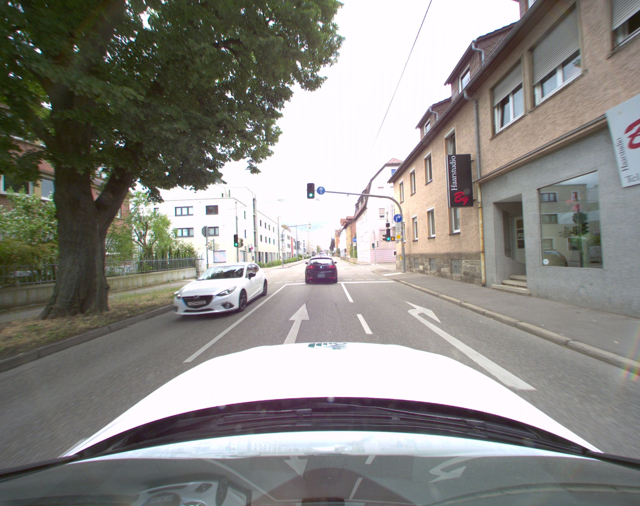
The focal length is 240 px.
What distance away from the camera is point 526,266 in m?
6.87

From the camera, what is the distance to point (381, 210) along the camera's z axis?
31.9 meters

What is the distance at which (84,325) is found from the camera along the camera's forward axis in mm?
5345

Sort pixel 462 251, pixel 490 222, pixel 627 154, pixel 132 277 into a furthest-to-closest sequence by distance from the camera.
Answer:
pixel 132 277 > pixel 462 251 > pixel 490 222 > pixel 627 154

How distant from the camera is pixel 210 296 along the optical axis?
6.62 meters

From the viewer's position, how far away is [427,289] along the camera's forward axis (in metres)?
9.11

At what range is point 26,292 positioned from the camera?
8151 millimetres

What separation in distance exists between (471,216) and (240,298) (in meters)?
9.04

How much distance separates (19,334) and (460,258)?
42.8 ft

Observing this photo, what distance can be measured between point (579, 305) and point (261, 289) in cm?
895

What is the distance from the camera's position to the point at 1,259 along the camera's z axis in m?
7.68

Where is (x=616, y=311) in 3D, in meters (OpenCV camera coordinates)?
(5.87, 1.18, 4.81)

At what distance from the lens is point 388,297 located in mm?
8171

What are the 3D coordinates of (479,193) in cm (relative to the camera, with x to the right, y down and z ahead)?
(567, -210, 876)

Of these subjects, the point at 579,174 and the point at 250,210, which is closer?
the point at 579,174

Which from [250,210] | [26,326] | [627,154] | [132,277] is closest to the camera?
[627,154]

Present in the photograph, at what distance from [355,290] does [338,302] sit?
2.54 metres

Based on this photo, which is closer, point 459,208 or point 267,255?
point 459,208

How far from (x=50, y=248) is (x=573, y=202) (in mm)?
16310

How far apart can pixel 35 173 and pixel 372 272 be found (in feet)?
57.4

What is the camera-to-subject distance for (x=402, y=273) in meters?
16.1

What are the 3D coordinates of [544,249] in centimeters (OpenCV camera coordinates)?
(626, -6, 682)

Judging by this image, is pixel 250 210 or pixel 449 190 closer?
pixel 449 190
